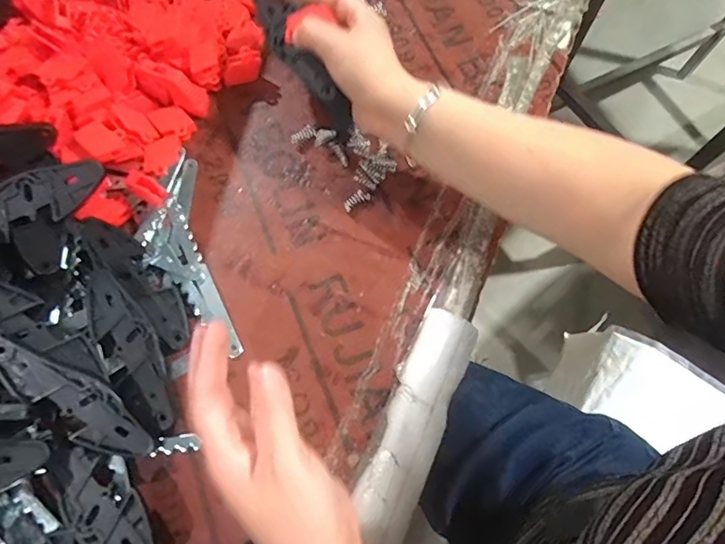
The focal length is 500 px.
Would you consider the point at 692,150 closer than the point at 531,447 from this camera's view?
No

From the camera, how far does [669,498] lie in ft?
0.76

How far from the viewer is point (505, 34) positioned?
502mm

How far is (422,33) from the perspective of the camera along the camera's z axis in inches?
19.93

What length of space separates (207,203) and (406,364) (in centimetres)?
22.2

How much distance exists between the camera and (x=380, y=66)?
38.0 cm

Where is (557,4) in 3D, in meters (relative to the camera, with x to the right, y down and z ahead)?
(0.201, -0.275, 0.512)

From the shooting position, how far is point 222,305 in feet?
1.32

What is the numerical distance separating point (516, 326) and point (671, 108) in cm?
74.2

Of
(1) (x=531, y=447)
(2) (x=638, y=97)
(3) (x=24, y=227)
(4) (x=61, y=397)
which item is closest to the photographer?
(4) (x=61, y=397)

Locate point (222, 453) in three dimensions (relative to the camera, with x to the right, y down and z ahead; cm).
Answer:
(-7.4, 9.5, 26.2)

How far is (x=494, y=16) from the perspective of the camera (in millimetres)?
514

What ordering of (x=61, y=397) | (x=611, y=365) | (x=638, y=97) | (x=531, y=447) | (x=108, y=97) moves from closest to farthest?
(x=61, y=397) → (x=108, y=97) → (x=531, y=447) → (x=611, y=365) → (x=638, y=97)

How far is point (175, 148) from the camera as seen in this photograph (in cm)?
45.0

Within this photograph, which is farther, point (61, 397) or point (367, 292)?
point (367, 292)

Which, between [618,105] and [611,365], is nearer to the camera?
[611,365]

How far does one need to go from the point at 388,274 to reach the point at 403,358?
7.2cm

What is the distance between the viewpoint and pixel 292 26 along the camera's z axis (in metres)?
0.41

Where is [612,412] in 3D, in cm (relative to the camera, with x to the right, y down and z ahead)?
(29.5, 16.6, 58.8)

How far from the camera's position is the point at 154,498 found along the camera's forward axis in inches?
13.89

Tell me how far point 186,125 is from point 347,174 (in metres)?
0.16

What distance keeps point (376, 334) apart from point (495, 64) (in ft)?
0.98

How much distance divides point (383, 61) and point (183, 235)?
0.22 meters
